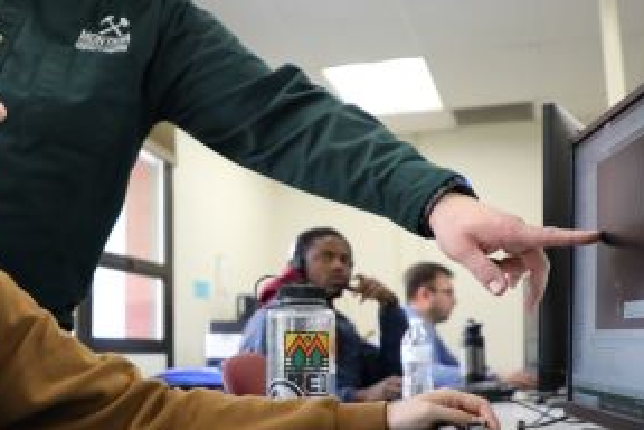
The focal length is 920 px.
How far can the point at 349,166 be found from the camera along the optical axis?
1245mm

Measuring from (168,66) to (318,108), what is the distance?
0.88ft

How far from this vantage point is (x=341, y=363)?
2.98m

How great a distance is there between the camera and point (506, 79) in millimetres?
5440

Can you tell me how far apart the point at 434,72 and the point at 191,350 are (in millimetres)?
2123

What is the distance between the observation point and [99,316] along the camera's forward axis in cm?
451

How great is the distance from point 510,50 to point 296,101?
3.79 metres

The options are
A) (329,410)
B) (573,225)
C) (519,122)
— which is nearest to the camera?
(329,410)

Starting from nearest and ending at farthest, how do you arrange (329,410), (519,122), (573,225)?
(329,410)
(573,225)
(519,122)

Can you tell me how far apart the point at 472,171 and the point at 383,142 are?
550cm

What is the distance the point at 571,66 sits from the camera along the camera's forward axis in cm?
522

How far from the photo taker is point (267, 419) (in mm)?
954

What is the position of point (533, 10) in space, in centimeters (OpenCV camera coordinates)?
(94, -93, 441)

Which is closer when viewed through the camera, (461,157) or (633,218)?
(633,218)

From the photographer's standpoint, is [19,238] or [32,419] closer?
[32,419]

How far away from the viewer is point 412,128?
652 centimetres

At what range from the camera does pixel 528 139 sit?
664 centimetres

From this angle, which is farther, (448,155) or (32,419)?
(448,155)

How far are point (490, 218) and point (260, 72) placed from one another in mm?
483

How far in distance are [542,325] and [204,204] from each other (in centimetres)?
444

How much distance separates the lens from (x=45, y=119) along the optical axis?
1303mm

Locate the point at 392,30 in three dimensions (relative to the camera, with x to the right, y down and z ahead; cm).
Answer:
(32, -88, 451)

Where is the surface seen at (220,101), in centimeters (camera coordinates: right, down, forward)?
(-16, -17, 140)
